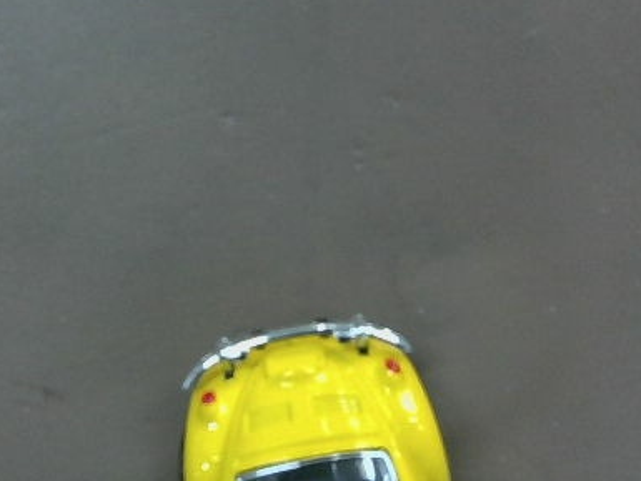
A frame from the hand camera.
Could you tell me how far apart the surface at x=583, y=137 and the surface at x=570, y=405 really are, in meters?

0.05 meters

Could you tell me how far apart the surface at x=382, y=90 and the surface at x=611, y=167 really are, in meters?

0.05 meters

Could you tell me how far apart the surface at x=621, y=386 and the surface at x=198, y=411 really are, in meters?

0.08 meters

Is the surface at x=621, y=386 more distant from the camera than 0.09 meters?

yes

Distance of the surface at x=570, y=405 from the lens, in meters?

0.15 meters

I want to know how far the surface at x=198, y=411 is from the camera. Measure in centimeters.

13 centimeters

